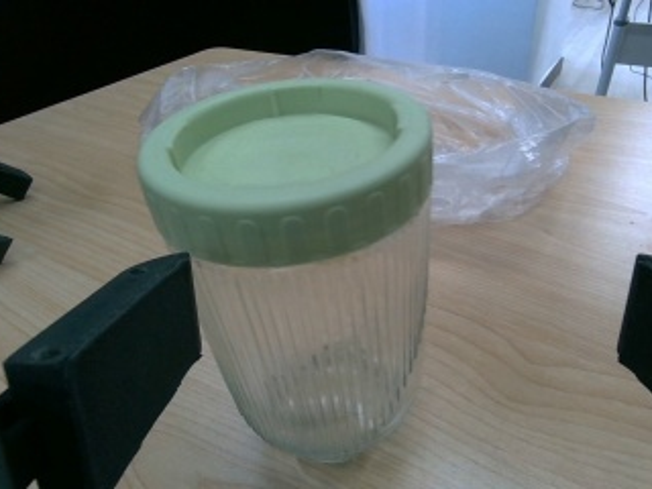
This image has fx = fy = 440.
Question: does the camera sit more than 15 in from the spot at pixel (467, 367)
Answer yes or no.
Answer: no

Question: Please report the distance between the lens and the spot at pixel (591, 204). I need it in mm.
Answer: approx. 300 mm

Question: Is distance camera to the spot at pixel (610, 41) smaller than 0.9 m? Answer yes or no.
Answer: no

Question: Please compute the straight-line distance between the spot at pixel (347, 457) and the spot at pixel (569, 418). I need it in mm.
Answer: approx. 100 mm

